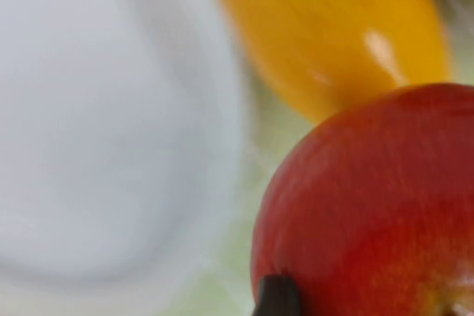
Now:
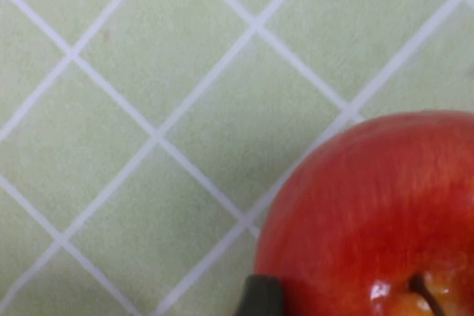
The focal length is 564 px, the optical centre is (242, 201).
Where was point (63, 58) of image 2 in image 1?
out of view
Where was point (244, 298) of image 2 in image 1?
on the gripper
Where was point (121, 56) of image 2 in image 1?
out of view
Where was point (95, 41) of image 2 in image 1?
out of view
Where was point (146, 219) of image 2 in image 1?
out of view
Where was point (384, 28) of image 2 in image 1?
out of view
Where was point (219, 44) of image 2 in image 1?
out of view
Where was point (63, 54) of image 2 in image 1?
out of view
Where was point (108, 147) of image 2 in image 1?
out of view
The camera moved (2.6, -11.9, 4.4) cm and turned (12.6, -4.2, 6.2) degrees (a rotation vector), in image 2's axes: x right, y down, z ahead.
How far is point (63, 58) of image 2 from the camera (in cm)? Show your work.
In image 1: out of view, so can't triangulate
Depth ≈ 20.0 cm
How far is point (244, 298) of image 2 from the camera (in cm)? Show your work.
In image 1: it moves with the camera, so can't triangulate
Depth ≈ 10.0 cm
